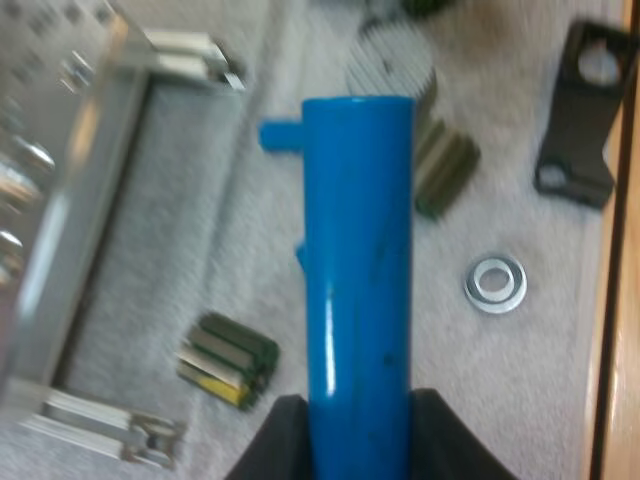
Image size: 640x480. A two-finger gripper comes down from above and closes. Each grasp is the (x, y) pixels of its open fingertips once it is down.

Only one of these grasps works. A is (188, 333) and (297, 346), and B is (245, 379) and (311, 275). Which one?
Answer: A

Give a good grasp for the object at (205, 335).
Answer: [[236, 286], [256, 436]]

